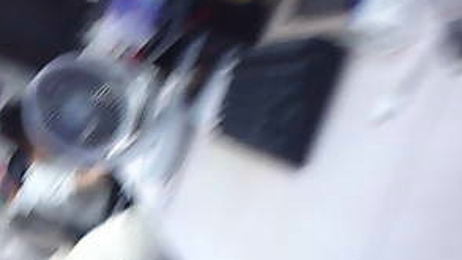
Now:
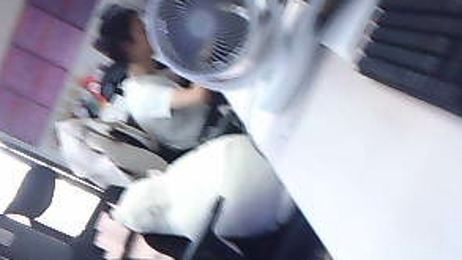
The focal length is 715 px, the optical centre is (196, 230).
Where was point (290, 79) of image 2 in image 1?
[168, 151]
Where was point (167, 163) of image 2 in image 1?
[76, 241]
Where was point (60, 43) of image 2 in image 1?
out of view
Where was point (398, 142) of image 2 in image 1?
[249, 196]
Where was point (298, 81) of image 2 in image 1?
[175, 151]
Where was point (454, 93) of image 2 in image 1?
[280, 148]
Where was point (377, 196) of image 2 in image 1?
[236, 245]
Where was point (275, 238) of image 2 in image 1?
out of view
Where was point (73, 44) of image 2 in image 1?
out of view
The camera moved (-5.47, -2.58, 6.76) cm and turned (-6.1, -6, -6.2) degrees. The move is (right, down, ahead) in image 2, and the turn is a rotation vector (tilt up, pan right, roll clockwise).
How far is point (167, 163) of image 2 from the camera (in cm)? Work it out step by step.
Match in image 1: (76, 241)
Lens distortion: small
Without the rotation = (76, 241) rotated by (6.1, 6, 6.2) degrees = (155, 156)
Parallax in x = 155 − 167 = -12 px
Pixels from centre = 155 − 196 = -41 px
Depth = (focal length × move right − pixels from centre × move ahead) / parallax = (715 × (-5.47) − (-41) × 6.76) / (-12) = (-3911.05 − (-277.16)) / (-12) = -3633.89 / (-12) = 302.8 cm
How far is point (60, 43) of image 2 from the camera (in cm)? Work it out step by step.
Match in image 1: out of view, so can't triangulate
Depth ≈ 541.9 cm
